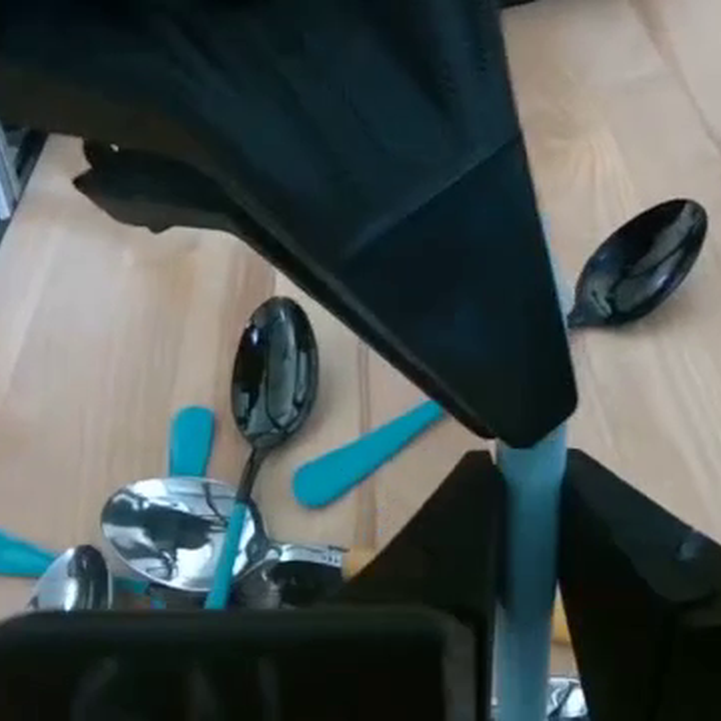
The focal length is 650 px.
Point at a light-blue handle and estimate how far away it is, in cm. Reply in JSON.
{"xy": [327, 477], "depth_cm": 25.4}
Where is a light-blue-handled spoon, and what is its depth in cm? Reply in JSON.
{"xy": [635, 271], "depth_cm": 26.6}
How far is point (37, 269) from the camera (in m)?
0.37
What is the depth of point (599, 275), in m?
0.28
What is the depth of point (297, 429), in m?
0.27
